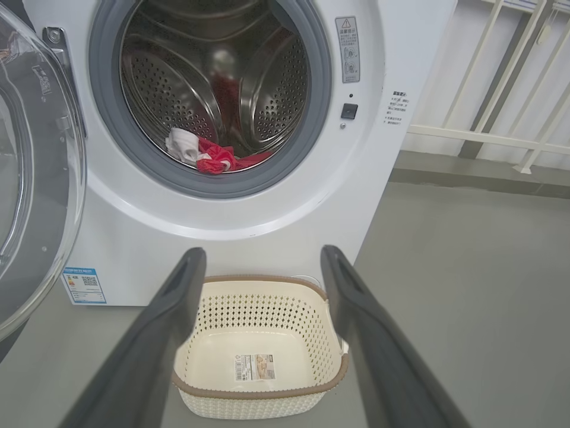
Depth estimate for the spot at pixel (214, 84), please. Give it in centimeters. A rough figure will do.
67
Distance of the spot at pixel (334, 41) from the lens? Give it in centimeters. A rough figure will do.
37
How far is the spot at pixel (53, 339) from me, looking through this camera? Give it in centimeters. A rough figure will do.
53
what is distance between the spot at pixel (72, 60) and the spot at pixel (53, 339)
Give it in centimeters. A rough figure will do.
53
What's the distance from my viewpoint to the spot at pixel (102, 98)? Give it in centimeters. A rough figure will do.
37
